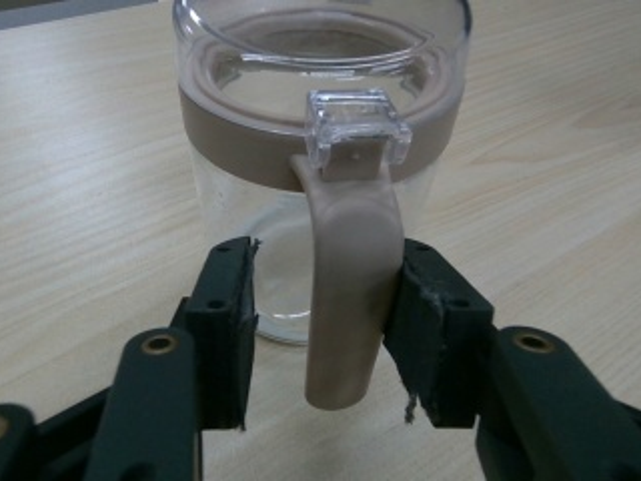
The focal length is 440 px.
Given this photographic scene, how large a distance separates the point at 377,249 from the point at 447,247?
0.415 feet

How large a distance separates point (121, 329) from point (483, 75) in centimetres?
30.1

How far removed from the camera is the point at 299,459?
0.438ft

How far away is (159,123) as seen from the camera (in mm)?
254

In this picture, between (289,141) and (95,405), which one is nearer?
(95,405)

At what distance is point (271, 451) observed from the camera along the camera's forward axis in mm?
134

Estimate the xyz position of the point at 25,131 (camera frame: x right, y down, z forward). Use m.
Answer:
(-0.172, -0.064, 0.237)

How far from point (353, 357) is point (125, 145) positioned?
0.653 feet

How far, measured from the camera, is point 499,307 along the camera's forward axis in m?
0.182

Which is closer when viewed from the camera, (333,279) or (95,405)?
(95,405)

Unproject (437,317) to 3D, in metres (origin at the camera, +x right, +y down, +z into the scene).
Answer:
(0.020, 0.013, 0.076)

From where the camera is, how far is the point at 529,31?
1.280 feet

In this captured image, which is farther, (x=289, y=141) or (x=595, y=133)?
(x=595, y=133)

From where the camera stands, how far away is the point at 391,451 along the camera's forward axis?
0.139m

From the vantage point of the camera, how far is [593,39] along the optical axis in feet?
1.259

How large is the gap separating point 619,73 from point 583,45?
0.165 feet

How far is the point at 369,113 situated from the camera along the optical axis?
0.281 ft

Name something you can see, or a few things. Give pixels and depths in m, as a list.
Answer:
- mug (321,141): 0.082 m
